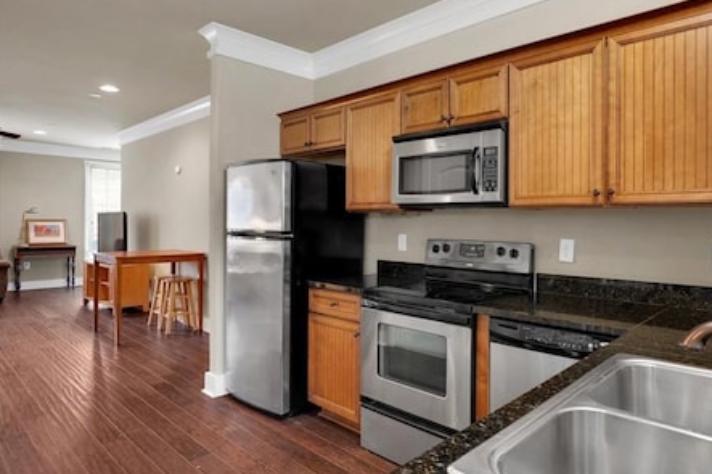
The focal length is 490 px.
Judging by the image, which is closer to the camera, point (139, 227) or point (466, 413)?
point (466, 413)

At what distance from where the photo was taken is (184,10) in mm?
3315

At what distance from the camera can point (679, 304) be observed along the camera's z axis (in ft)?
6.56

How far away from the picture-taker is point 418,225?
3194mm

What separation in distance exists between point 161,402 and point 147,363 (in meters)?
1.08

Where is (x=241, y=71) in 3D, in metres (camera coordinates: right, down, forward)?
(-0.82, -1.24, 3.74)

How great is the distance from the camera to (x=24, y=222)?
30.0 feet

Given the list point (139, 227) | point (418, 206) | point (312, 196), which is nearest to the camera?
point (418, 206)

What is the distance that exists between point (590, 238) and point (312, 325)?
176cm

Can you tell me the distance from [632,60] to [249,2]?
2311 millimetres

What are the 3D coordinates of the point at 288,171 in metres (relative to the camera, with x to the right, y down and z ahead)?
(-0.40, -0.42, 3.12)

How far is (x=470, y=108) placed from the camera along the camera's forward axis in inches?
97.1

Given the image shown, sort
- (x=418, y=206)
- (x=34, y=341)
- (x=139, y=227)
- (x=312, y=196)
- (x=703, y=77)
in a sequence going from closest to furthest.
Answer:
(x=703, y=77), (x=418, y=206), (x=312, y=196), (x=34, y=341), (x=139, y=227)

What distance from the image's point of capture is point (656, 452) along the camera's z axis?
0.91 m

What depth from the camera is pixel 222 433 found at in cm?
312

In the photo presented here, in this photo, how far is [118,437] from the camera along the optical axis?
312 centimetres

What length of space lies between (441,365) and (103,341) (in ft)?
14.3

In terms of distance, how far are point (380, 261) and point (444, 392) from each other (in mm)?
1271

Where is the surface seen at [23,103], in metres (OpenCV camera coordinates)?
(-3.87, -1.59, 6.31)

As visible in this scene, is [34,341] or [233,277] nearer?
[233,277]

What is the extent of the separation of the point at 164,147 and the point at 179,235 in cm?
124

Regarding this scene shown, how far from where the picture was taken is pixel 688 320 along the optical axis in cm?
175

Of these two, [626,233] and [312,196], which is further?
[312,196]
